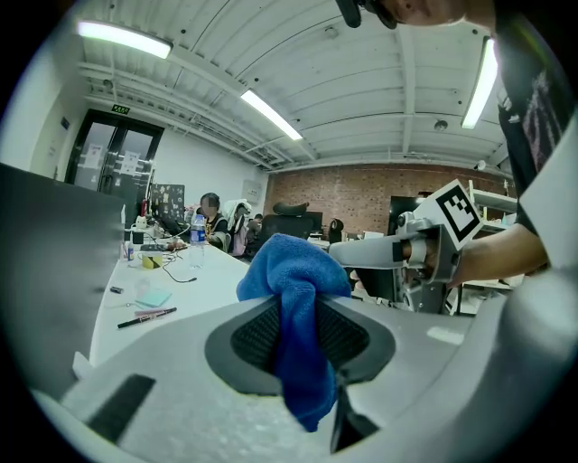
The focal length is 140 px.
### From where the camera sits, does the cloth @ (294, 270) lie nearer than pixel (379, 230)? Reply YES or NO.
YES

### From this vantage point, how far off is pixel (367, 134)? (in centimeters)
207.0 centimeters

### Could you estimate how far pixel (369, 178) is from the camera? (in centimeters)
249.8 centimeters

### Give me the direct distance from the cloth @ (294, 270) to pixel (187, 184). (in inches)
134.6 inches

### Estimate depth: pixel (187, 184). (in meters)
2.439 meters

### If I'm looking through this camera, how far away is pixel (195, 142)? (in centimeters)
236.2 centimeters

